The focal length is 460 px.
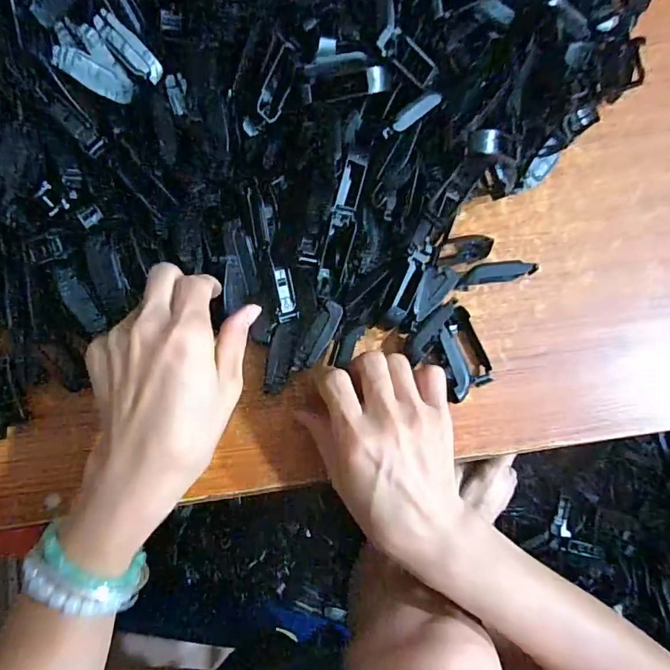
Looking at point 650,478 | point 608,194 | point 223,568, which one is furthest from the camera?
point 650,478

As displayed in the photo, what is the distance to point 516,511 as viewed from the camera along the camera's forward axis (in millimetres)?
693

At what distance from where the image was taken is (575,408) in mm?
344

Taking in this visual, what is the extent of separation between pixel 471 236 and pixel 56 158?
283 millimetres

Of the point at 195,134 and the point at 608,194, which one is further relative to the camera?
the point at 608,194

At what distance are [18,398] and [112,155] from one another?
16.7cm

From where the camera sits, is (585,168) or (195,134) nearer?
(195,134)

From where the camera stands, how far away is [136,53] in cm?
30.0

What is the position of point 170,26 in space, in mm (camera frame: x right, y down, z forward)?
(-110, -203, 303)

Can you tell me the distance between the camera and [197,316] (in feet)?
0.712

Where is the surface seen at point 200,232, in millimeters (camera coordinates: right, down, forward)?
(-88, -66, 292)

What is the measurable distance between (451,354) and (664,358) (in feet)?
0.525

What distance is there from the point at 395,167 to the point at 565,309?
0.162 meters

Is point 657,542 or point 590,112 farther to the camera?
point 657,542

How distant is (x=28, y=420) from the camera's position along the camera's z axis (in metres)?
0.281

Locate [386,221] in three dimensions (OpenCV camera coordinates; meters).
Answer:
(0.031, -0.074, 0.315)

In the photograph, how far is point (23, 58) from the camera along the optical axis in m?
0.266

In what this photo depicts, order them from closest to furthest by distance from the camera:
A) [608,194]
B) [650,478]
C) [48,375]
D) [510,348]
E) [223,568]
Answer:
1. [48,375]
2. [510,348]
3. [608,194]
4. [223,568]
5. [650,478]

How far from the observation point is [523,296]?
357 mm

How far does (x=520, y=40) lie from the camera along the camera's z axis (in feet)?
1.060

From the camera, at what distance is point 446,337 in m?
0.325

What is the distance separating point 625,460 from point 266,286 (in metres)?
0.651

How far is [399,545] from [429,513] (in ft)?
0.077
